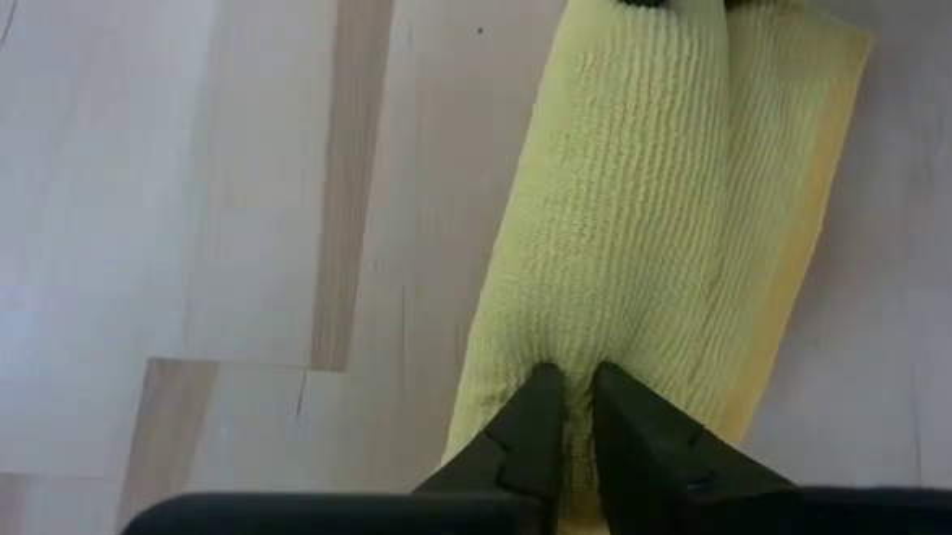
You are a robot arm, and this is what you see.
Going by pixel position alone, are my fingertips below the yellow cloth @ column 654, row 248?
yes
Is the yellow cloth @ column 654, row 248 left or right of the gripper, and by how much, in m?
0.018 to the right
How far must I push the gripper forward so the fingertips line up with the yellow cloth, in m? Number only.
0.010
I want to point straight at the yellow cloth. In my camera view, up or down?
up
